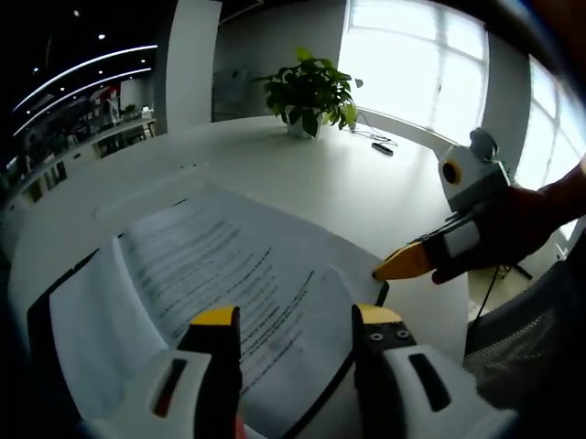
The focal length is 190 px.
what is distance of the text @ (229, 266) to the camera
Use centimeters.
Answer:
18.6
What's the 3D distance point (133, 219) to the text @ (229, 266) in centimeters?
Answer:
20.6
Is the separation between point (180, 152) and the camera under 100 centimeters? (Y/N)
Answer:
Y
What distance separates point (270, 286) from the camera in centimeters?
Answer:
17.2
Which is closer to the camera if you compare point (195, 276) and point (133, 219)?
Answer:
point (195, 276)
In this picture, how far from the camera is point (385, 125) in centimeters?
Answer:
179.0
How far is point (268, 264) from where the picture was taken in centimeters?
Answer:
19.4
